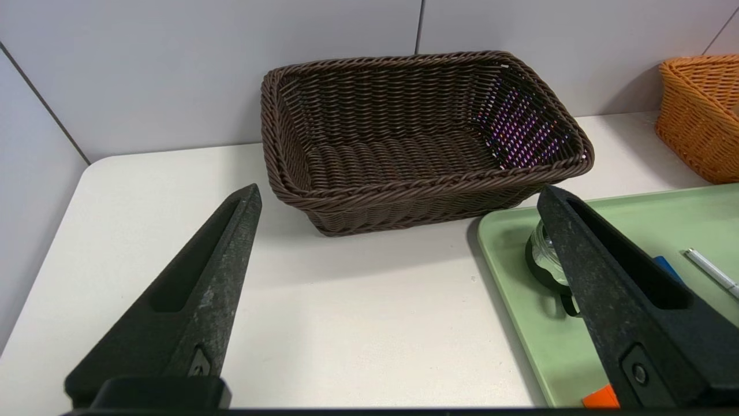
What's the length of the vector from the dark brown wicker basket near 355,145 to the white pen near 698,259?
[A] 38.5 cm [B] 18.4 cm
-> [A] 38.5 cm
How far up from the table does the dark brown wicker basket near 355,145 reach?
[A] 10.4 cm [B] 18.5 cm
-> [A] 10.4 cm
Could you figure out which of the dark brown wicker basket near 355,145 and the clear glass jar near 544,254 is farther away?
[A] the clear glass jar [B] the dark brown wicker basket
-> [B] the dark brown wicker basket
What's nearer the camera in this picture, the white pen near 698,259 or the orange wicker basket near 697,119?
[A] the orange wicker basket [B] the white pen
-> [B] the white pen
